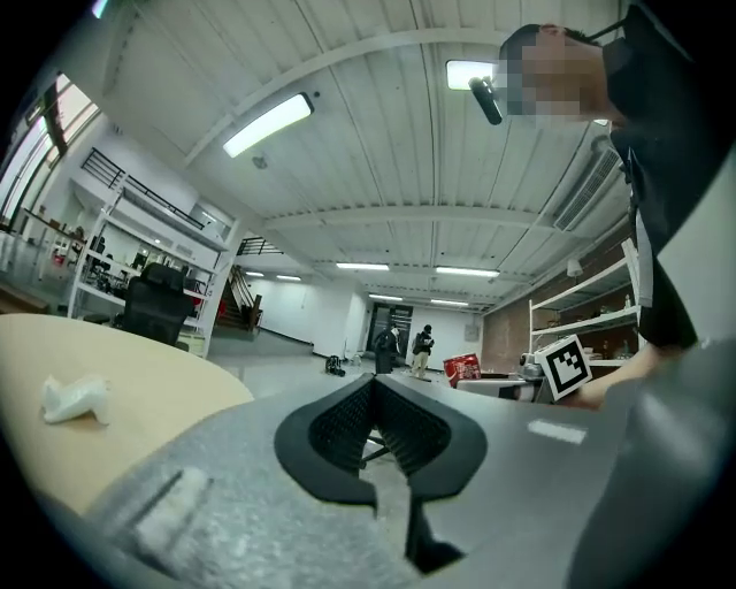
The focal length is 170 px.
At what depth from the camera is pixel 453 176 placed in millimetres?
1668

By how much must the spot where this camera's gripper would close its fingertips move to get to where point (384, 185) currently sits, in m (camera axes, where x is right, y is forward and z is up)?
(0.179, 1.935, 1.397)

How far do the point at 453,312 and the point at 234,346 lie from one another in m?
6.11

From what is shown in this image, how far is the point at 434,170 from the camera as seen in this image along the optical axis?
1668 millimetres

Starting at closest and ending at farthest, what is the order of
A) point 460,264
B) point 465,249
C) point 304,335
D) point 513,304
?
point 465,249, point 460,264, point 513,304, point 304,335

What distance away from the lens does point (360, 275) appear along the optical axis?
17.115ft

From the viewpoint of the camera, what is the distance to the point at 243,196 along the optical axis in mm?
2530

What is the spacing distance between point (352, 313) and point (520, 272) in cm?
451.9

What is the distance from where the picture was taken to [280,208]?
283.3cm

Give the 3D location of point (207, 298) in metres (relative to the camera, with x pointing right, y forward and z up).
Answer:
(-2.633, 2.216, -0.141)

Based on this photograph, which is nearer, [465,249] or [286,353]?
[465,249]

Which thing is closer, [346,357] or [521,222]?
[521,222]

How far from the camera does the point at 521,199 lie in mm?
1618

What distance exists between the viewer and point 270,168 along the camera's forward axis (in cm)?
193.4

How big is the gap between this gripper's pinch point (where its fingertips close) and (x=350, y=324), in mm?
5120

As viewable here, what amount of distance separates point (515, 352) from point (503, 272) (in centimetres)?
204.7

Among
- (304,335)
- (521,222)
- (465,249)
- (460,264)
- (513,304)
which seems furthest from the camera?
(304,335)

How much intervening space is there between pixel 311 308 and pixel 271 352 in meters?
1.84

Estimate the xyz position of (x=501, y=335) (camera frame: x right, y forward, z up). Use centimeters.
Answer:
(392.9, 438.5, -135.9)

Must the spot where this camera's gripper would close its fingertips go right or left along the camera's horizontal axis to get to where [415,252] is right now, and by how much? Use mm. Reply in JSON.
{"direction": "right", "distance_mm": 941}

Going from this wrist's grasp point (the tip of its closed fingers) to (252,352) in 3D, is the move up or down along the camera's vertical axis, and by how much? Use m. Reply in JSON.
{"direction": "down", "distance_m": 1.354}

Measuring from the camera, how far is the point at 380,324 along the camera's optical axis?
556.0 centimetres

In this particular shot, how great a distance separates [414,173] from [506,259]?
8.554 feet

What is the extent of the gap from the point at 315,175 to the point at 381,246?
1.93 m

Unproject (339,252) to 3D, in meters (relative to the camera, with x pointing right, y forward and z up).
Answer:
(-0.749, 4.214, 0.927)

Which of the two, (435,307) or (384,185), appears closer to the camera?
(384,185)

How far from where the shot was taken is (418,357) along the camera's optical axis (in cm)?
409.3
